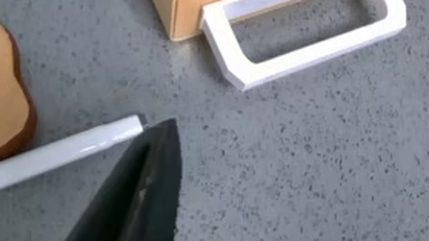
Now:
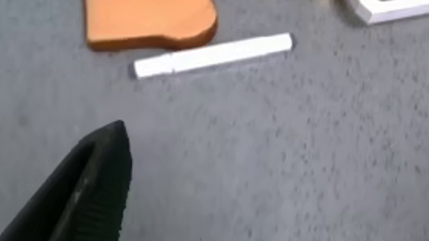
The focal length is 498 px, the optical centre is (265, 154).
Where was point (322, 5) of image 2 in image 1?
[181, 55]
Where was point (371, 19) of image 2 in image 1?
[245, 87]
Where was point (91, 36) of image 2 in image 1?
out of view
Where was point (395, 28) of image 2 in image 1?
[280, 77]
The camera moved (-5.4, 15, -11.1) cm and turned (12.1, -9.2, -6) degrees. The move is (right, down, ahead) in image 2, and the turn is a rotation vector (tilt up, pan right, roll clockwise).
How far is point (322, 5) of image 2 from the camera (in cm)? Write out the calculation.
Same point in image 1: (181, 55)
Lens distortion: small
Without the rotation = (181, 55) rotated by (-12.1, 9.2, 6) degrees = (268, 158)
Shift in y = 158 − 5 = 153 px
Pixels from centre = 158 − 154 = 4 px
Depth = (focal length × move down − pixels from centre × move ahead) / shift = (498 × 15 − 4 × (-11.1)) / 153 = (7470 − (-44.4)) / 153 = 7514.4 / 153 = 49.1 cm
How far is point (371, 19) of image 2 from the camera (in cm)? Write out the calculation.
Same point in image 1: (245, 87)
Lens distortion: small
Without the rotation = (245, 87) rotated by (-12.1, 9.2, 6) degrees = (327, 195)
Shift in y = 195 − 19 = 176 px
Pixels from centre = 195 − 154 = 41 px
Depth = (focal length × move down − pixels from centre × move ahead) / shift = (498 × 15 − 41 × (-11.1)) / 176 = (7470 − (-455.1)) / 176 = 7925.1 / 176 = 45.0 cm
